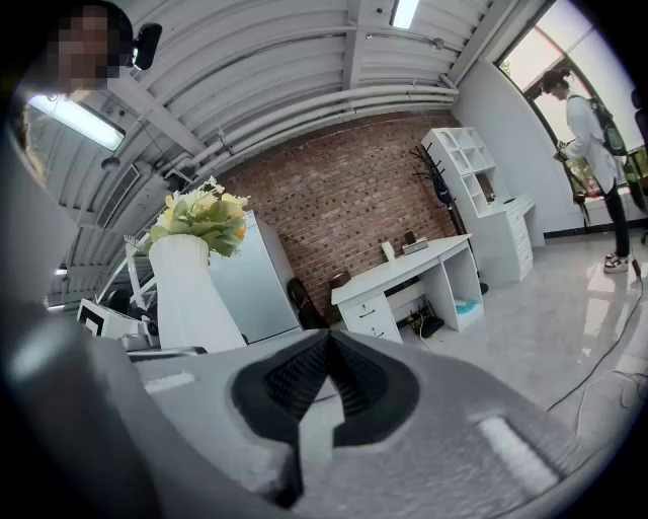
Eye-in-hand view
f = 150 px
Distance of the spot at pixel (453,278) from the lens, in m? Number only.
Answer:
1.321
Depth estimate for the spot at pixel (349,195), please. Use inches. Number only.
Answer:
64.7
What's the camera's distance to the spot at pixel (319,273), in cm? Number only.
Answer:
163.6
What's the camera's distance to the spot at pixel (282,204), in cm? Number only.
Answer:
165.3
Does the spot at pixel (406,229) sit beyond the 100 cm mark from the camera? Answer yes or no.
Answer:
yes
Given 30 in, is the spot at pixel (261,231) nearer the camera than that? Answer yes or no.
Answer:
no
